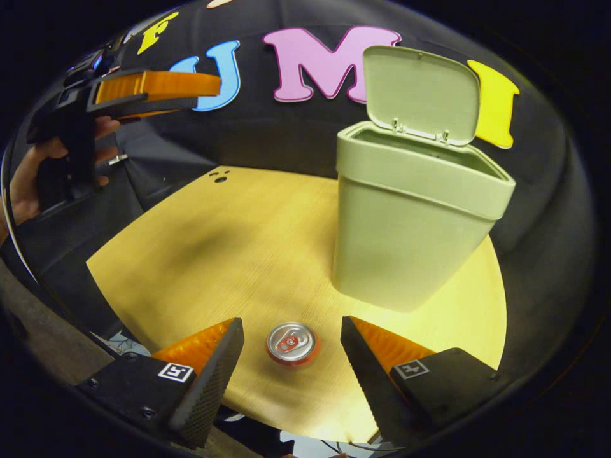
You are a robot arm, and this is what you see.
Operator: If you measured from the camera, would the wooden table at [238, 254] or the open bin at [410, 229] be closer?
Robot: the open bin
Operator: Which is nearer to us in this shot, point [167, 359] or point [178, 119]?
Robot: point [167, 359]
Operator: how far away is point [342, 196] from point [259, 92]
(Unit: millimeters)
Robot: ~502 millimeters
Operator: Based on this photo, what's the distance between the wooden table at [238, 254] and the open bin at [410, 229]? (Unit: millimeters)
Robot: ~342 millimeters
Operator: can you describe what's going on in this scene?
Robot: a gripper with black and orange fingers is pointed at a small can on a light wooden table, with a pale green bin with its lid up nearby. another orange and black gripper is held by a hand on the left. colourful letters are stuck on the black backdrop behind the table.
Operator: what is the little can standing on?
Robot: a wooden table
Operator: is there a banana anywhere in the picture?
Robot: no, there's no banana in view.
